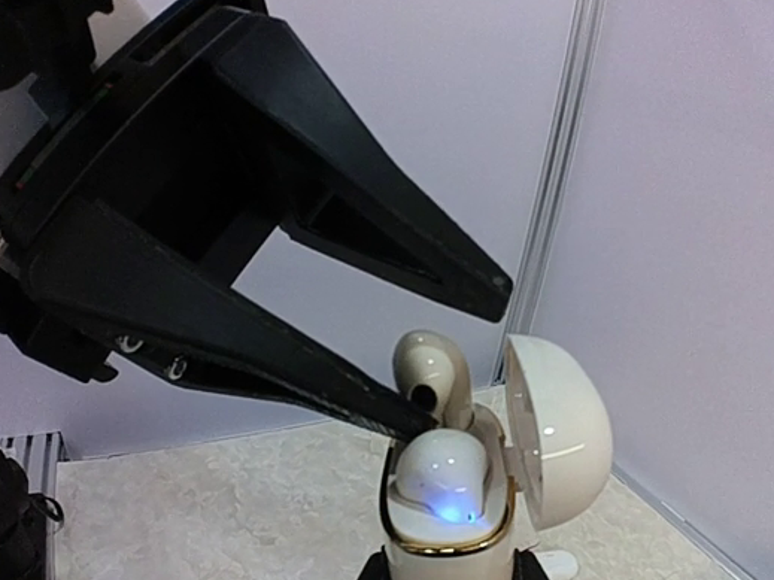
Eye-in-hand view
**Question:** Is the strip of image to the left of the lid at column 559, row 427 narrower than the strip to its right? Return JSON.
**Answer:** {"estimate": "no"}

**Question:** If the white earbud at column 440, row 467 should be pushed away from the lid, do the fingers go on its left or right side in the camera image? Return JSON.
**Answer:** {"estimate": "right"}

